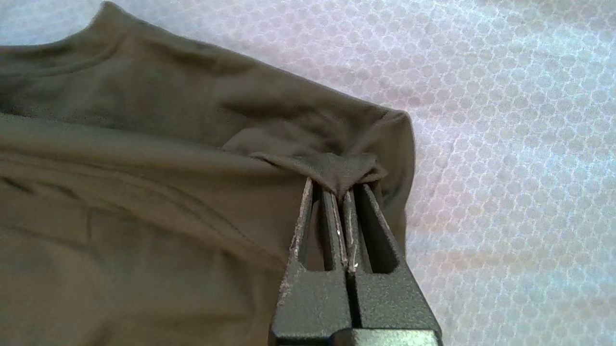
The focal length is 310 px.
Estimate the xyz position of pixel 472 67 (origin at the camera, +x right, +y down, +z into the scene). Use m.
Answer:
(0.099, -0.064, 0.187)

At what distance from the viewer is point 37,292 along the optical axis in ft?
0.548

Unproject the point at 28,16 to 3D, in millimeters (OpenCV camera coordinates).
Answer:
(-190, -107, 211)

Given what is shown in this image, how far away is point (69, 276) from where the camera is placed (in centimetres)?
16.6

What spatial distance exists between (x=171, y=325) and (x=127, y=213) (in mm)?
64

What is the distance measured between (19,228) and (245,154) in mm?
136

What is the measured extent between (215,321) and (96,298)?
64mm

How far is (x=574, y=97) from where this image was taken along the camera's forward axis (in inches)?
7.03

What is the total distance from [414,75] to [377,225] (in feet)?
0.406

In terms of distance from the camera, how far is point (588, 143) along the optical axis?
0.176 metres

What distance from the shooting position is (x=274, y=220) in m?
0.161

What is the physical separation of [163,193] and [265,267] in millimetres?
66

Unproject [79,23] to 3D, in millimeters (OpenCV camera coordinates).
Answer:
(-151, -99, 204)

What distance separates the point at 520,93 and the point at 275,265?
0.564 ft

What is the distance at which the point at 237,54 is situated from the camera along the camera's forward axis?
18.0cm

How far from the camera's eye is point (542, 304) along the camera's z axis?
17.2 cm

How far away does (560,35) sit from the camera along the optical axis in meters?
0.183

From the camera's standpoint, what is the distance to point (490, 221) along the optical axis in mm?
178
